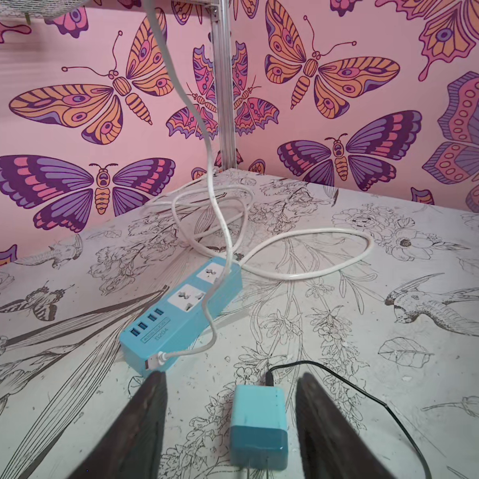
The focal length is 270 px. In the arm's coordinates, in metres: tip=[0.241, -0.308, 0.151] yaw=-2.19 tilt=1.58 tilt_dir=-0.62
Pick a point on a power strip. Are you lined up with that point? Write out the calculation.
Power strip: pixel (166, 330)
Going straight down, the gripper lands: below the image
Gap right in the image ≈ -0.075 m
Gap up in the image ≈ 0.139 m
Image right, in the arm's axes = (cos(yaw), sin(yaw)) = (cos(-2.19), sin(-2.19)) = (-0.580, -0.814)
Image up, in the arm's axes = (-sin(yaw), cos(yaw)) = (0.814, -0.580)
Move = gap right · image right + gap up · image up = -0.075 · (-0.580, -0.814) + 0.139 · (0.814, -0.580) = (0.157, -0.020) m
Target = tip + move = (0.241, -0.308) + (0.157, -0.020) = (0.398, -0.328) m
Distance to move = √(0.157² + (-0.020)²) = 0.158 m
Lined up (within 0.02 m)? 0.158 ≥ 0.02, so no
